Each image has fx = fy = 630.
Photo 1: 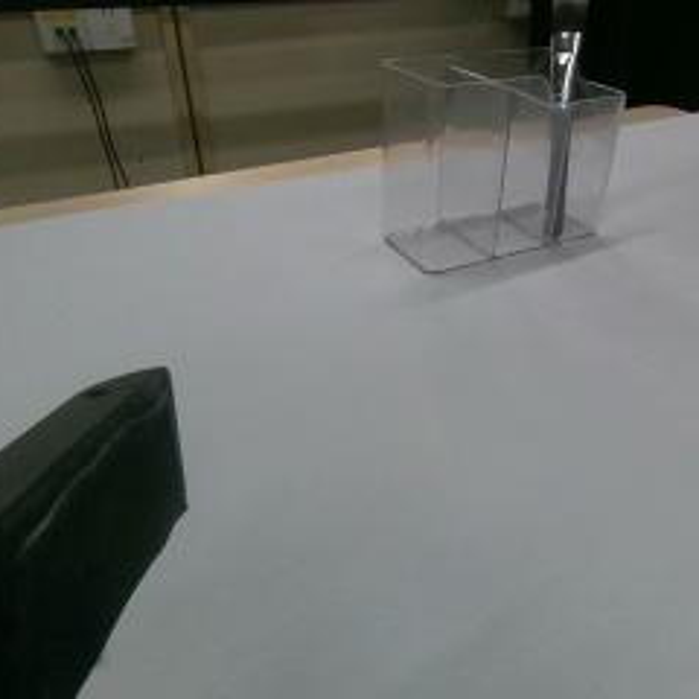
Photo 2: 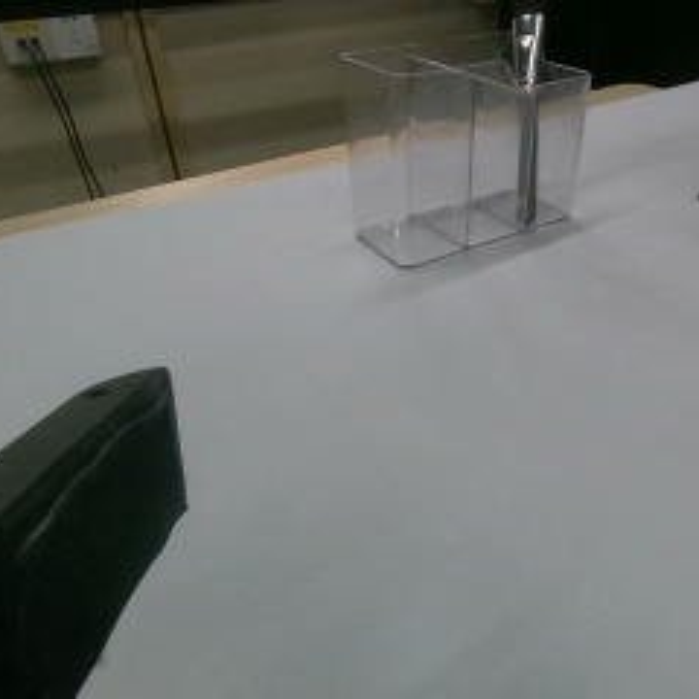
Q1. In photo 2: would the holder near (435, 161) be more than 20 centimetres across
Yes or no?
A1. No.

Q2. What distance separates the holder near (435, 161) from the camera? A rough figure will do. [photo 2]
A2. About 31 centimetres.

